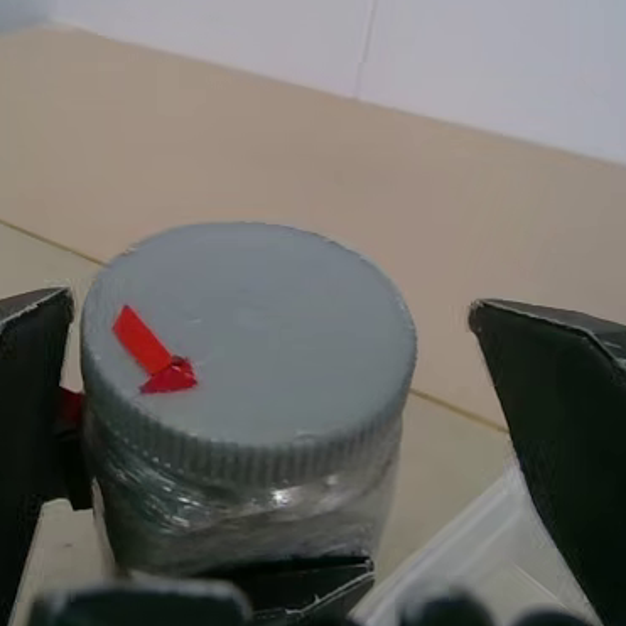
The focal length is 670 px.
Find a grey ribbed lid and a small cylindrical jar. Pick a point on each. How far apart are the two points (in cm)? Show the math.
Grey ribbed lid: pixel (294, 331), depth ≈ 8.6 cm
Small cylindrical jar: pixel (264, 461), depth ≈ 6.8 cm
Gap across the image ≈ 1.2 cm
Depth gap = 8.6 - 6.8 = 1.8 cm
Total distance = √(gap across the image² + depth gap²) = √(1.2² + 1.8²) = 2.2 cm
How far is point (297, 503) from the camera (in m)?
0.075
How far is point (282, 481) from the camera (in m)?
0.072
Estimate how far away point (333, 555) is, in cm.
8.1
